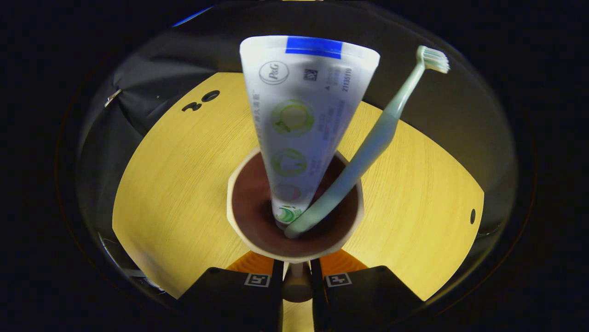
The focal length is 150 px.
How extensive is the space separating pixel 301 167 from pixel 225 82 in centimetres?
50.3

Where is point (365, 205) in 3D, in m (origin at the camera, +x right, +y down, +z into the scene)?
(0.123, 0.072, 0.233)

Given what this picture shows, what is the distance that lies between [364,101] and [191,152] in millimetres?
450

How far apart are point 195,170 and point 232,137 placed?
11.4 centimetres

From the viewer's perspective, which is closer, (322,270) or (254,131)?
(322,270)

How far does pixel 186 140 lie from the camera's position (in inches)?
11.45

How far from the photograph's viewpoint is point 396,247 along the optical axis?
0.650ft

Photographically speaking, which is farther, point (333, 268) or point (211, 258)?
point (211, 258)

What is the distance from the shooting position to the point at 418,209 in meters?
0.22

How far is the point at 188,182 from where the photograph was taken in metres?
0.25

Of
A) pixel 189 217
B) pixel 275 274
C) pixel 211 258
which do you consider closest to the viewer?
pixel 275 274

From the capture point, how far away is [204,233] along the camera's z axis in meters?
0.21

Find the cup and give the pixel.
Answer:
(294, 203)

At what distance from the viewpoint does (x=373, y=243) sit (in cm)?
20.6

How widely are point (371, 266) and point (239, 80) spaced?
0.64m

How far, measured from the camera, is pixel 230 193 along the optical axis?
7.9 cm

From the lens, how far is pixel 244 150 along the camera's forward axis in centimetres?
27.6

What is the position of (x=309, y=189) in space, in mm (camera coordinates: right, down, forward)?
(8, 12, 81)
